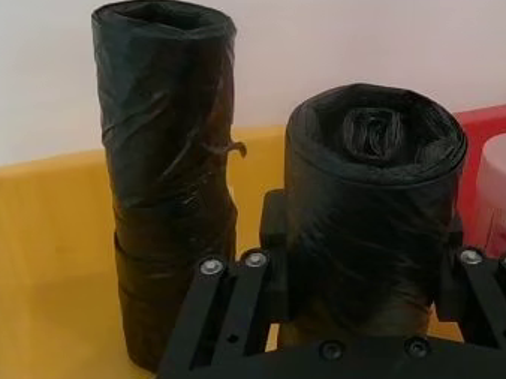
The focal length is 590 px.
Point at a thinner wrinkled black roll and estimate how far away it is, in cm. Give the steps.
Position in the image: (165, 190)
Edge pixels: (111, 188), (226, 178)
Size in the image = √((226 − 111)² + (188 − 178)²) = 115 px
Real size ≈ 4.7 cm
Depth = focal length × real size / size in the image = 590 × 4.7 / 115 = 24.1 cm
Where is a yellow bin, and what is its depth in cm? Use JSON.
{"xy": [6, 297], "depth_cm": 27.8}
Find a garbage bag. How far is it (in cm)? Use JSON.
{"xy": [373, 196], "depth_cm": 13.8}
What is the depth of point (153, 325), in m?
0.265
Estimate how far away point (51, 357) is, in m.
0.286
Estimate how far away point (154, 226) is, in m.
0.240
